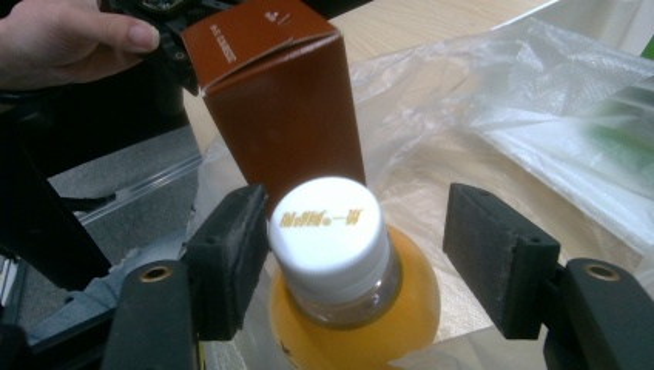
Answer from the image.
The direct distance between the white cap at (327, 224) and the point at (374, 201) works out to 1.3 cm.
The point at (529, 273) sits 7.0 cm from the camera.
The camera's distance to the white cap at (327, 224) comes out to 8.4 cm.
